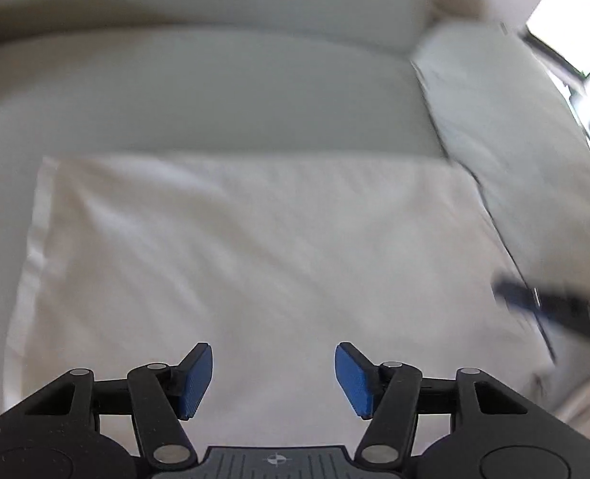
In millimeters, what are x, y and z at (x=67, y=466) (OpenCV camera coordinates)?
(-42, 41, 45)

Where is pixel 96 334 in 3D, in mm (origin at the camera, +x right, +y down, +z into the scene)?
(-127, 59, 196)

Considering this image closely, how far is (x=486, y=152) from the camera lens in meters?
0.425

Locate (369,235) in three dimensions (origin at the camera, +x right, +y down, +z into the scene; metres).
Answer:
(0.065, -0.004, 0.306)

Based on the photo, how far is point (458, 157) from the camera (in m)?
0.441

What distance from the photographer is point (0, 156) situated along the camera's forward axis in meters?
0.262

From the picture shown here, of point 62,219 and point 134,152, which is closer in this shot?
point 62,219

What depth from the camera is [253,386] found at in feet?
0.685

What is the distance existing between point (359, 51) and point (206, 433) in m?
0.561

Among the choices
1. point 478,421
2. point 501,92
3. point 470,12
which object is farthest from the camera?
point 470,12

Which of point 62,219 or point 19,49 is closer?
point 62,219

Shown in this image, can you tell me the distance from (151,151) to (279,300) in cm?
18.8

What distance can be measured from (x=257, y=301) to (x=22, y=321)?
16.8 centimetres

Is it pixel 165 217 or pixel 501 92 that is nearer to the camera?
pixel 165 217

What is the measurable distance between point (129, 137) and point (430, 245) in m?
0.309

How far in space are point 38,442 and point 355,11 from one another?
0.646 metres

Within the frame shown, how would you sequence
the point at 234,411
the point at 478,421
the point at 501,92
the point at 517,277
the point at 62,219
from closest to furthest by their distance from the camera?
1. the point at 478,421
2. the point at 234,411
3. the point at 62,219
4. the point at 517,277
5. the point at 501,92

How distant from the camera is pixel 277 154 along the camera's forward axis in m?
0.346

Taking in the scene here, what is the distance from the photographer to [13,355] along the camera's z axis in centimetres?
17.1

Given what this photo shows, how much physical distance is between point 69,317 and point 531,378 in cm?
41.3

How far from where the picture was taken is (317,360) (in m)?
0.229

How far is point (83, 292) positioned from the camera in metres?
0.208

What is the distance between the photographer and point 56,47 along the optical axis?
0.374 meters
